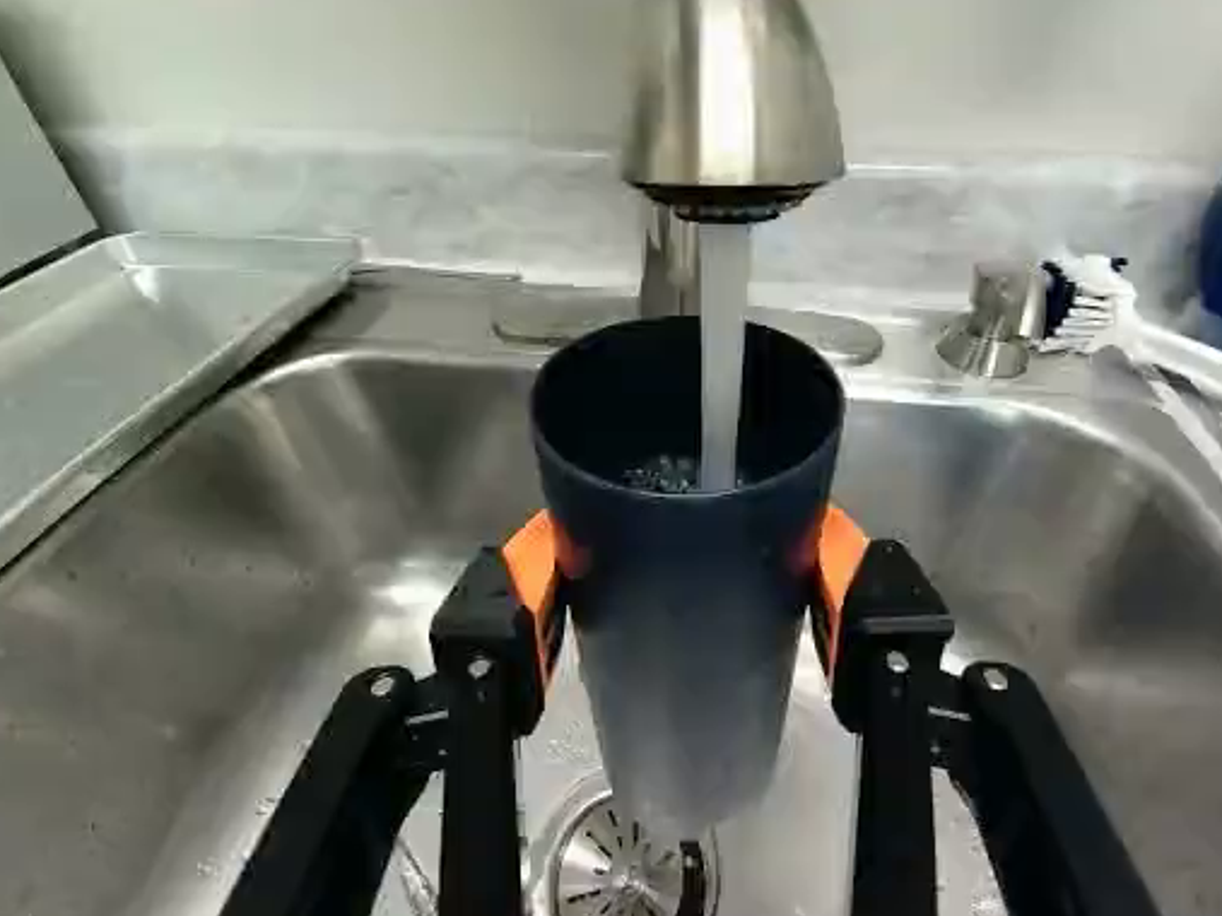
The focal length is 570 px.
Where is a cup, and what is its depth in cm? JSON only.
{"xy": [690, 586], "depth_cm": 12.3}
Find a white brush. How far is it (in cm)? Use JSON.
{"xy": [1102, 319], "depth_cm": 34.4}
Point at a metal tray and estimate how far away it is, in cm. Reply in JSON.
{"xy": [42, 386], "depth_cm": 35.3}
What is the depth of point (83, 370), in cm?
36.6
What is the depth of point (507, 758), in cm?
10.6
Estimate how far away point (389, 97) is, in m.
0.42
